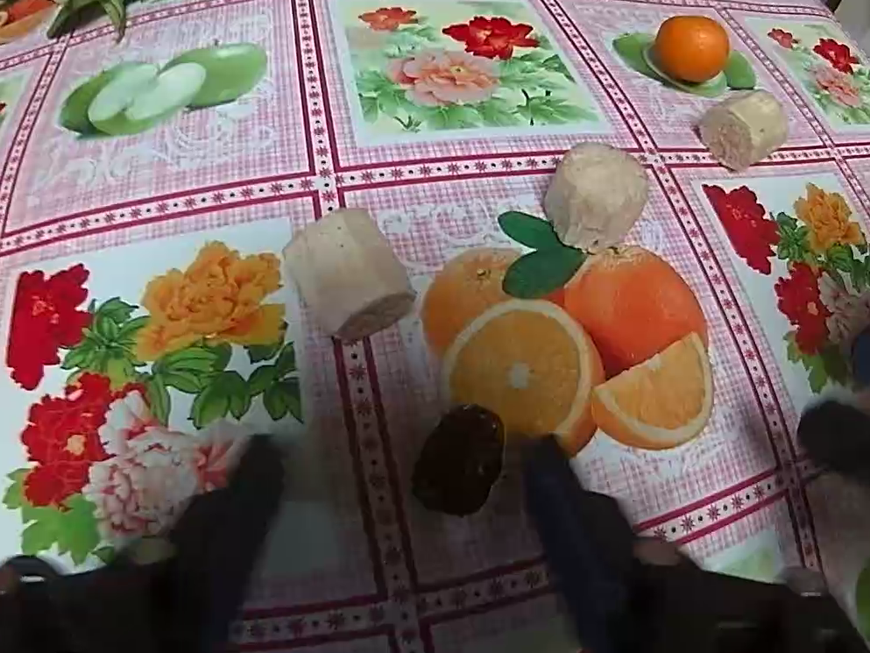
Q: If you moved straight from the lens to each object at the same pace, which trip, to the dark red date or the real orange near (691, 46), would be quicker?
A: the dark red date
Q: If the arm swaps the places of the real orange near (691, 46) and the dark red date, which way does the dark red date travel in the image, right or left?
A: right
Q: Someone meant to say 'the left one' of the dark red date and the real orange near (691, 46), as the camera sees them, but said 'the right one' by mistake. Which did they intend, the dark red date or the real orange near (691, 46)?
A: the dark red date
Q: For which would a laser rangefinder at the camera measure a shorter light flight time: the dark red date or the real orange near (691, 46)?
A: the dark red date
